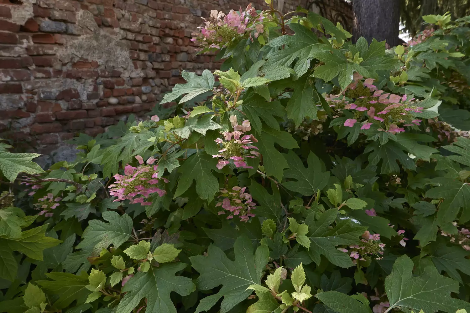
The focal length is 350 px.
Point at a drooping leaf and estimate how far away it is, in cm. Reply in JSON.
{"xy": [331, 238], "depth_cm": 87.5}
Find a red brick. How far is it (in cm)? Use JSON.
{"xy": [71, 115], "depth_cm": 219.6}
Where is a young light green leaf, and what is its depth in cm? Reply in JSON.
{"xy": [190, 87], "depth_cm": 95.2}
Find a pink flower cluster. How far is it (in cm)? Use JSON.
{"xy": [378, 107], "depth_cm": 100.4}
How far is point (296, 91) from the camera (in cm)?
93.5
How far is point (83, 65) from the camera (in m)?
2.23
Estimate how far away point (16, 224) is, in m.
0.84
